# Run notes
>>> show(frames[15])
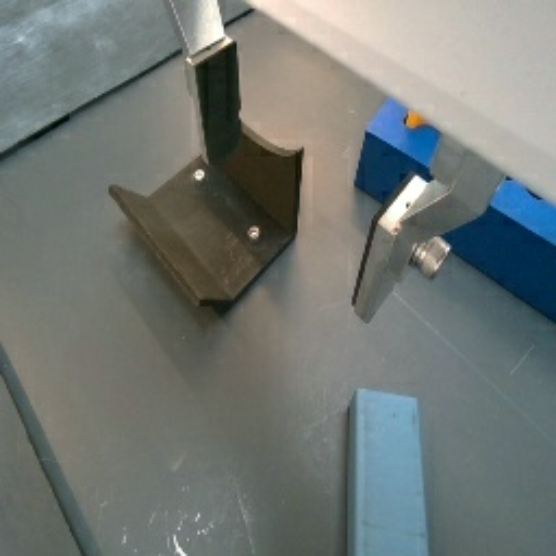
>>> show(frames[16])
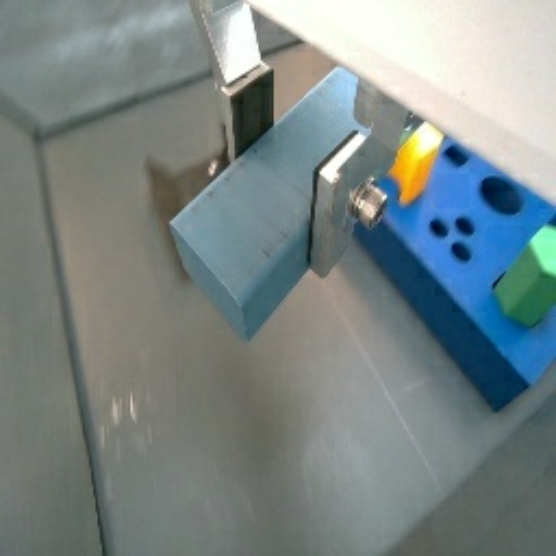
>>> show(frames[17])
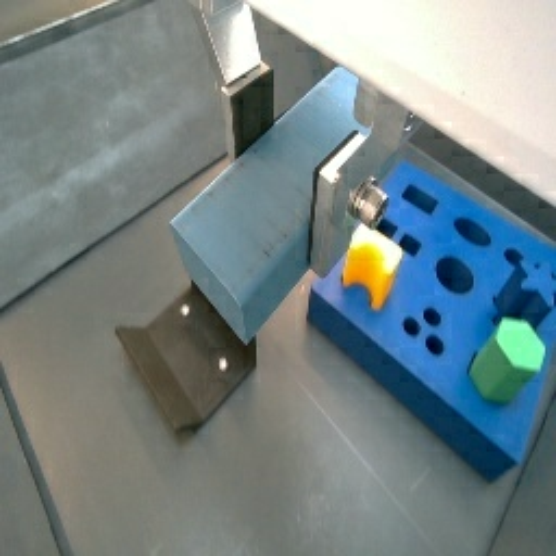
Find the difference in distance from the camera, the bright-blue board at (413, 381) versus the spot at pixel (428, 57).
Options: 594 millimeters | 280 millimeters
280 millimeters
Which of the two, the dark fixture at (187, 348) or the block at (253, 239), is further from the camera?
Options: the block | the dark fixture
the dark fixture
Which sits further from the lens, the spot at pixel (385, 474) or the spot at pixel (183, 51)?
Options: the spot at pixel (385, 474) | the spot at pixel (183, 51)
the spot at pixel (183, 51)
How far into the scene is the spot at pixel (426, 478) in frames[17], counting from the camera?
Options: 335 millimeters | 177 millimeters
335 millimeters
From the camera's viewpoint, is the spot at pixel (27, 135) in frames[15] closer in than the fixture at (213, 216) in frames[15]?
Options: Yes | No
No
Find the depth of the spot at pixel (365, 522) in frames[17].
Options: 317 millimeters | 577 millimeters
317 millimeters
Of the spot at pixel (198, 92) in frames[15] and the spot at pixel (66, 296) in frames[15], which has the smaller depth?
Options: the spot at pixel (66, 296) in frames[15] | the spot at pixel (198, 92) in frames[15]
the spot at pixel (198, 92) in frames[15]
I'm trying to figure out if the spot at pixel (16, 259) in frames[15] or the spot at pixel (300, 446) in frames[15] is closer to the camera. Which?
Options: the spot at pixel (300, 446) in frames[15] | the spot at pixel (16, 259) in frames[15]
the spot at pixel (300, 446) in frames[15]
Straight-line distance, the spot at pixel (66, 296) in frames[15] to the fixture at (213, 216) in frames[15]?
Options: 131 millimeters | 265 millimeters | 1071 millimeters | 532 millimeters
131 millimeters
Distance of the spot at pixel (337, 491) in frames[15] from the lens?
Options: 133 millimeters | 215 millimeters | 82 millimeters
215 millimeters
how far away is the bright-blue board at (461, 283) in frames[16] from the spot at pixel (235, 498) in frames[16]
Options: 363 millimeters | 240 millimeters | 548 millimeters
240 millimeters
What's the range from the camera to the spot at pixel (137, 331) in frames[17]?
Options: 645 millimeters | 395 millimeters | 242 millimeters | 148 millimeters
395 millimeters
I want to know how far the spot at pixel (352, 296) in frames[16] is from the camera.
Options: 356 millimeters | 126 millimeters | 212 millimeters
356 millimeters
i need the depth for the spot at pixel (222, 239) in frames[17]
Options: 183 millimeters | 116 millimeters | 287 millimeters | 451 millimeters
116 millimeters
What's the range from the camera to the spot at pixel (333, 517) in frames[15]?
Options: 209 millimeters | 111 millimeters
209 millimeters
